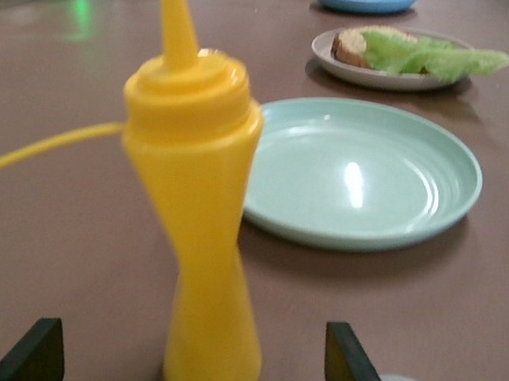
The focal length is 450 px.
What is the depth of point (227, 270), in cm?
15.3
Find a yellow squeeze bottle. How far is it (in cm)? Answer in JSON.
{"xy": [195, 122], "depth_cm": 12.3}
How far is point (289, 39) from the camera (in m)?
0.69
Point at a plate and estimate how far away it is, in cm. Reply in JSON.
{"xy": [353, 174], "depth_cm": 34.8}
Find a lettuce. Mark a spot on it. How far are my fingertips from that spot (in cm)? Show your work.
Where the fingertips would meet: pixel (198, 330), depth ~ 16.4 cm
Lettuce: pixel (393, 55), depth ~ 50.6 cm
Ahead = object depth - fingertip depth = 50.6 - 16.4 = 34.2 cm
Right of the fingertips ~ 19.9 cm
Down from the fingertips ~ -18.8 cm
Distance = sqrt(ahead**2 + right**2 + down**2) = sqrt(34.2**2 + 19.9**2 + (-18.8)**2) = 43.8 cm
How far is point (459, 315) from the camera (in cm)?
23.9
